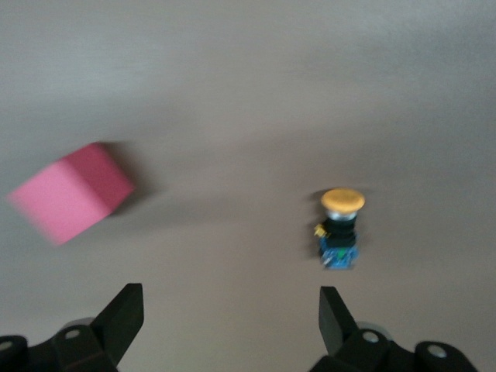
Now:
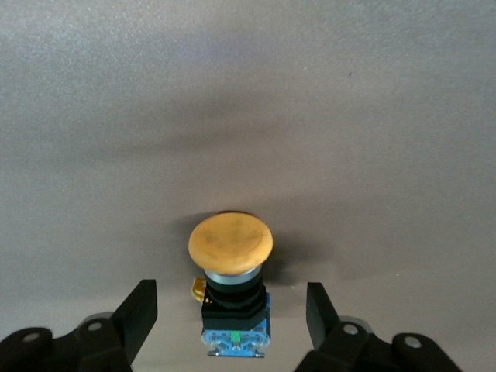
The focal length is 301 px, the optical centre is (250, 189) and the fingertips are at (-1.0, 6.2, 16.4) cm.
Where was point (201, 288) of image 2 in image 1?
[319, 229]
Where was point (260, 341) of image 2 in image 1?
[353, 257]
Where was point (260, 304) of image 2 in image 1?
[354, 235]
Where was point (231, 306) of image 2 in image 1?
[340, 235]
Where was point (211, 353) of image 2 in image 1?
[325, 266]
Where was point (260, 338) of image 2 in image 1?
[353, 255]
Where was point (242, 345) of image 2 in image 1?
[343, 260]
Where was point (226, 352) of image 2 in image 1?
[333, 266]
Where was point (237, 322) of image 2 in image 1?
[342, 244]
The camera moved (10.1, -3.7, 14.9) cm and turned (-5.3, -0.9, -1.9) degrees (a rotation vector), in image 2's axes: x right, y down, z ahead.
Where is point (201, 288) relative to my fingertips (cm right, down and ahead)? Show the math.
Same point in image 1: (319, 229)
Lens distortion: small
Without the rotation = (319, 229) rotated by (5.3, 0.9, 1.9) degrees = (323, 203)
Disparity in x = 323 − 201 = 122 px
Pixels from centre = 323 − 250 = 73 px
Depth = (focal length × move right − pixels from centre × move ahead) ÷ disparity = (301 × 10.1 − 73 × 14.9) ÷ 122 = (3040.1 − 1087.7) ÷ 122 = 1952.4 ÷ 122 = 16.0 cm
Right of the camera = (x − centre x) × depth ÷ focal length = (201 − 250) × 16.0 ÷ 301 = -2.6 cm
Down from the camera = (y − centre y) × depth ÷ focal length = (288 − 189) × 16.0 ÷ 301 = 5.3 cm
From the fingertips = (right, down, depth) − fingertips = (-2.6, 5.3, 16.0) − (-1.0, 6.2, 16.4) = (-1.6, -0.9, -0.4) cm
Would the fingertips close on that exact spot? yes
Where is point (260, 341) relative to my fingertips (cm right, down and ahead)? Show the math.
Same point in image 1: (353, 257)
Lens distortion: small
Without the rotation = (353, 257) rotated by (5.3, 0.9, 1.9) degrees = (355, 232)
Disparity in y = 232 − 341 = -109 px
Pixels from centre = 232 − 189 = 43 px
Depth = (focal length × move down − pixels from centre × move ahead) ÷ disparity = (301 × (-3.7) − 43 × 14.9) ÷ (-109) = (-1113.7 − 640.7) ÷ (-109) = -1754.4 ÷ (-109) = 16.1 cm
Right of the camera = (x − centre x) × depth ÷ focal length = (260 − 250) × 16.1 ÷ 301 = 0.5 cm
Down from the camera = (y − centre y) × depth ÷ focal length = (341 − 189) × 16.1 ÷ 301 = 8.1 cm
From the fingertips = (right, down, depth) − fingertips = (0.5, 8.1, 16.1) − (-1.0, 6.2, 16.4) = (1.5, 1.9, -0.3) cm
Would the fingertips close on that exact spot? no
